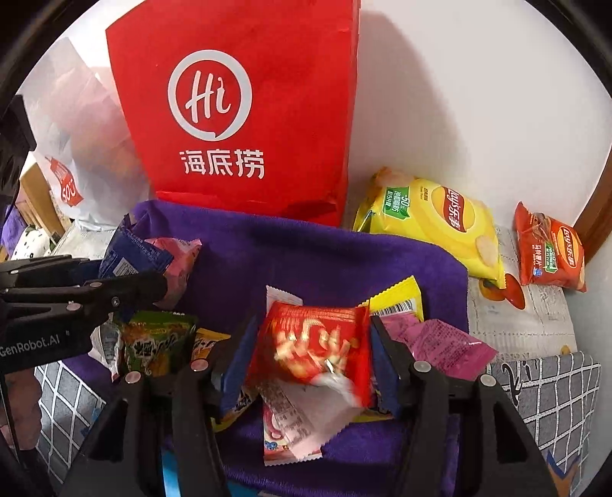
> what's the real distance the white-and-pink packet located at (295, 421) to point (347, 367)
It comes to 0.047 m.
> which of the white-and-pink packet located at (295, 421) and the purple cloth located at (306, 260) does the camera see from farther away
The purple cloth is farther.
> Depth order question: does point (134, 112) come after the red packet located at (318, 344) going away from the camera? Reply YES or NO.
YES.
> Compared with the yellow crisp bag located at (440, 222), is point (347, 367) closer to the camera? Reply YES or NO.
YES.
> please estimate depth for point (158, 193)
Looks like 0.238 m.
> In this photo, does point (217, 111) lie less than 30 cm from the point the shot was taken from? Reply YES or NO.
YES.
